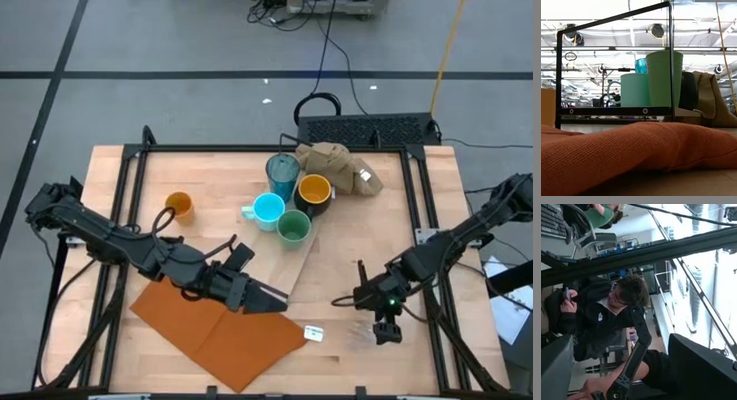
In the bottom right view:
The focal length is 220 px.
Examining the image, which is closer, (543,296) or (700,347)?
(700,347)

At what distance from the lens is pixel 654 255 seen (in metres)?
0.519

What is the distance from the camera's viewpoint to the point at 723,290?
15.314ft

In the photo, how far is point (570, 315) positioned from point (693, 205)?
3962 mm

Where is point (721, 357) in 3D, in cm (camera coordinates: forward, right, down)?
(8.3, 2.9, 2.0)

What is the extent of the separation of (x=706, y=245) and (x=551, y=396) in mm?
514

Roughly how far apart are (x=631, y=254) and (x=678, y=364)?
44.1 cm

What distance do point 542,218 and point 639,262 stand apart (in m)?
0.535

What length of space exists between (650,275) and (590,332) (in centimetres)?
335.6

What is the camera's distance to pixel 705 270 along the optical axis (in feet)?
15.559

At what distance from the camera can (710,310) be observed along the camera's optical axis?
3809 millimetres

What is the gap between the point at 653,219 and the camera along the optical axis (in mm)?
4607

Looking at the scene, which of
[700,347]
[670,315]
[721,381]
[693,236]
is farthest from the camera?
[670,315]

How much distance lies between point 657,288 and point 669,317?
0.631m

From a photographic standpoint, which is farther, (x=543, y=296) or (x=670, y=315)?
(x=670, y=315)

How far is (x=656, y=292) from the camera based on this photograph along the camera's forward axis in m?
4.656

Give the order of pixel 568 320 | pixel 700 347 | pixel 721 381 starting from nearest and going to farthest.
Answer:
1. pixel 721 381
2. pixel 700 347
3. pixel 568 320

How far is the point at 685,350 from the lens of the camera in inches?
3.60

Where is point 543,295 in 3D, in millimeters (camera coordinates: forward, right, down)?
(1317, -603, -46)

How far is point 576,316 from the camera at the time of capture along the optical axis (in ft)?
4.538

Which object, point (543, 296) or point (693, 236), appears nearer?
point (693, 236)

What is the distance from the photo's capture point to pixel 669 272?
4707 millimetres

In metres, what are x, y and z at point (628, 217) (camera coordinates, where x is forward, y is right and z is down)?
(4.561, -0.228, -1.733)
